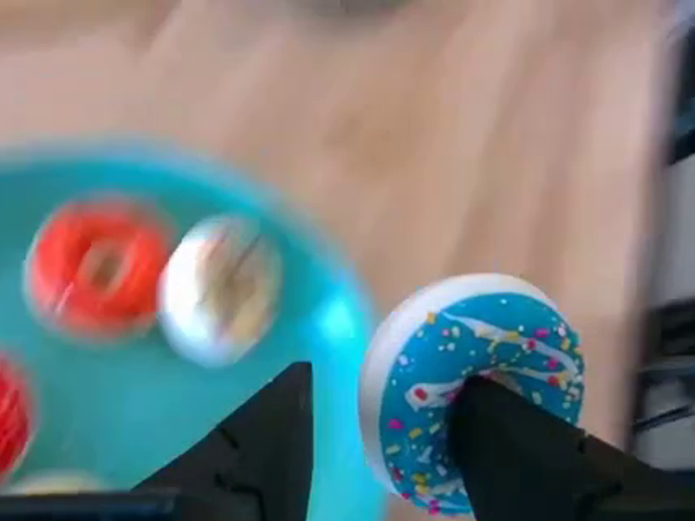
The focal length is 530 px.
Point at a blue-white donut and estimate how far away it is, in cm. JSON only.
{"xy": [479, 325], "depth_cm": 9.2}
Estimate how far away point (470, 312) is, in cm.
9.1
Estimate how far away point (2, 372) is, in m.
0.155
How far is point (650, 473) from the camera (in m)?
0.066
